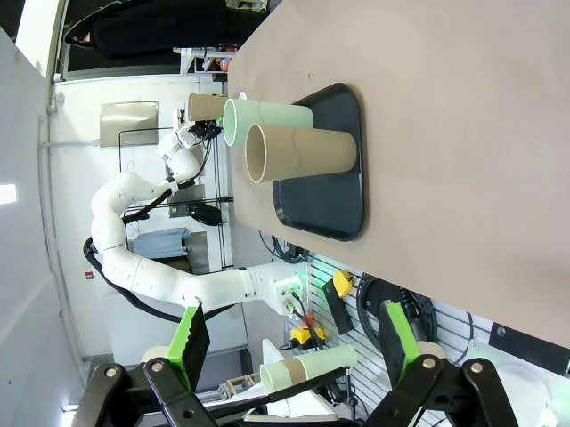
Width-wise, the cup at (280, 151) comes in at 0.07 m.
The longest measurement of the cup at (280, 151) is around 0.17 m.
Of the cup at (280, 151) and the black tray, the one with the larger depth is the black tray.
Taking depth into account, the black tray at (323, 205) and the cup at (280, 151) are 0.20 m apart.
